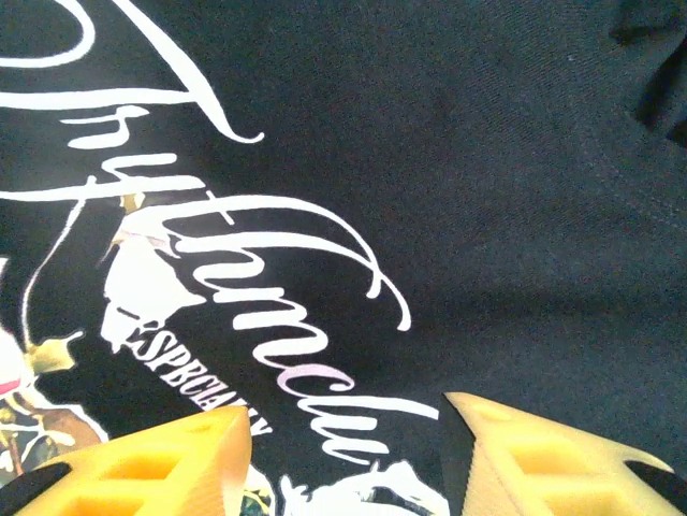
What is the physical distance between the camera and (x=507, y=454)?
6.6 centimetres

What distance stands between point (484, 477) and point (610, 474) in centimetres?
1.7

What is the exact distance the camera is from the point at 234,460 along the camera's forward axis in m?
0.082

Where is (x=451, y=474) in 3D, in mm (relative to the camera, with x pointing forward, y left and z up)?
(85, -23, -44)

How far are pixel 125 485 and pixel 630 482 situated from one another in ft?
0.231

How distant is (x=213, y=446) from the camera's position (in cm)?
7.1

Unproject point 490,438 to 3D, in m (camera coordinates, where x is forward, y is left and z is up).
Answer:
(0.070, -0.025, -0.030)

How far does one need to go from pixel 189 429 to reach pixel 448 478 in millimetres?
53

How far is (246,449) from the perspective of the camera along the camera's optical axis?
0.091m

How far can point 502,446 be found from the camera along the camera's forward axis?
0.068 m

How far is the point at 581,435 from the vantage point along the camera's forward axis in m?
0.070

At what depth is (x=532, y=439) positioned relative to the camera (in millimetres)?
71

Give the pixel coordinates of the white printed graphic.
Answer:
(215,269)

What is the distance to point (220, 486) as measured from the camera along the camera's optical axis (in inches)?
2.89

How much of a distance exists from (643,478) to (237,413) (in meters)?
0.068
